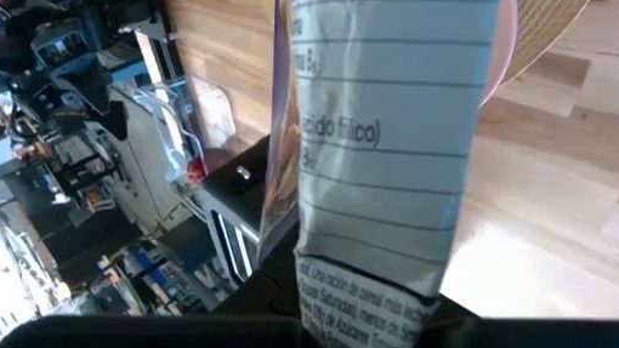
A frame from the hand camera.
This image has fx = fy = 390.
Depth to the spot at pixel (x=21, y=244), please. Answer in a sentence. The camera is 4.281 metres from the spot at pixel (x=21, y=244).
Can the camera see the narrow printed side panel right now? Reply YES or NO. YES
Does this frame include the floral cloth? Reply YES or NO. NO
